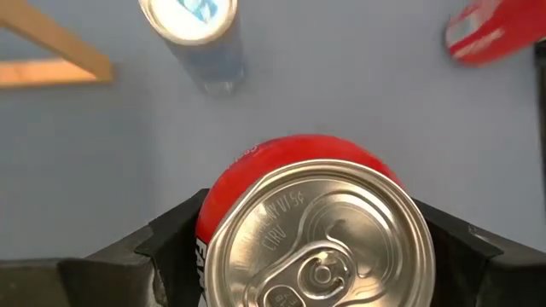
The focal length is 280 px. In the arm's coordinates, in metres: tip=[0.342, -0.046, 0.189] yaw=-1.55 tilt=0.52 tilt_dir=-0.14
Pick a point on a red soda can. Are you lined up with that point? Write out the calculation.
Red soda can: at (320, 239)
Going straight down, the gripper lands at: (301, 204)
Offset right in the picture ≈ -0.002 m
Offset up in the picture ≈ -0.009 m
Picture right, in the arm's axes = (cos(yaw), sin(yaw)) = (cos(-1.55), sin(-1.55)) = (0.021, -1.000)
Picture up, in the arm's axes = (-sin(yaw), cos(yaw)) = (1.000, 0.021)
Move = offset right * picture right + offset up * picture up = -0.002 * (0.021, -1.000) + (-0.009) * (1.000, 0.021) = (-0.009, 0.002) m
Goal = tip + move = (0.342, -0.046) + (-0.009, 0.002) = (0.333, -0.044) m
Length of the move = sqrt((-0.009)^2 + 0.002^2) = 0.009 m
Lined up (within 0.02 m)? 0.009 < 0.02, so yes
